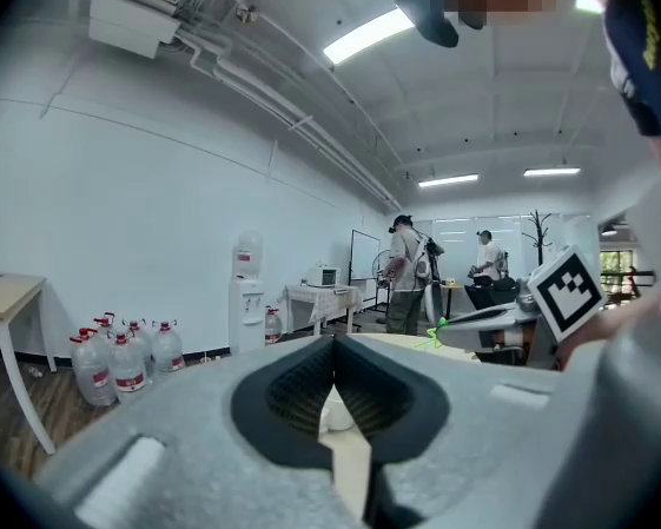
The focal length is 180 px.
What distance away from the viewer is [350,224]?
11.685 ft

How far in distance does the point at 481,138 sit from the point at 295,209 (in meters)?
4.057

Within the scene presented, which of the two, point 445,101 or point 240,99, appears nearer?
point 240,99

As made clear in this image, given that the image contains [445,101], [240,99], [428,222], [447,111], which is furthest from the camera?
[428,222]

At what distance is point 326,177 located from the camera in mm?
2912

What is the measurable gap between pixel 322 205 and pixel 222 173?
163.4 cm

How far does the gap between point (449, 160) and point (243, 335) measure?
5.161m

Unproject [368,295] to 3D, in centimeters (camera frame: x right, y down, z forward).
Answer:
(88.6, 73.1, 413.7)

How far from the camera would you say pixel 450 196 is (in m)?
3.987

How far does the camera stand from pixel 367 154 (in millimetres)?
3514

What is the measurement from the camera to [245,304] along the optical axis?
65.33 inches

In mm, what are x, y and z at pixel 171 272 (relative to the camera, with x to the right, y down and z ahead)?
(-1439, 99, 1313)

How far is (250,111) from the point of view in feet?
5.467

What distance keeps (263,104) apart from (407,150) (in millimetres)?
3282

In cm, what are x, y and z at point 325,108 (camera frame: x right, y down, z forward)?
(-7.9, -221.5, 201.1)

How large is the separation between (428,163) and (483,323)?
453.5 cm

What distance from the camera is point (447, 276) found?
4026 mm

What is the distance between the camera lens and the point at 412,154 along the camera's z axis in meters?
3.441

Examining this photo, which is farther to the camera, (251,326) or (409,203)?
(409,203)

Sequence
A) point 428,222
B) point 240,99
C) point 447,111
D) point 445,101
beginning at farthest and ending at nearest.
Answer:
point 428,222, point 447,111, point 445,101, point 240,99

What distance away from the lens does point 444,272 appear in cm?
406.1

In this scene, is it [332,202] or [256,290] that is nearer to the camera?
[256,290]

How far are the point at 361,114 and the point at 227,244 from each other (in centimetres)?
299.9
